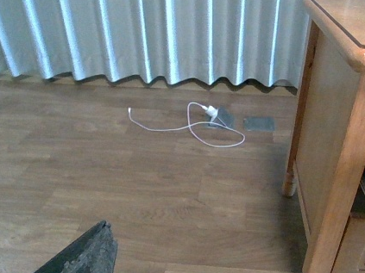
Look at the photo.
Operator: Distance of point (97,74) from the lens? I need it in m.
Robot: Around 1.705 m
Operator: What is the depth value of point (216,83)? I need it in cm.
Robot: Around 170.9 cm
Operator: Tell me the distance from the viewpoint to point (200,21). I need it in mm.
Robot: Around 1508 mm
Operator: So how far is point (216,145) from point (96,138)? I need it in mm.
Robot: Around 423 mm
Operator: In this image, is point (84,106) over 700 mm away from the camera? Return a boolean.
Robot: True
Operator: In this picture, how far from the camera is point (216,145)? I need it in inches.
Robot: Around 47.3 in
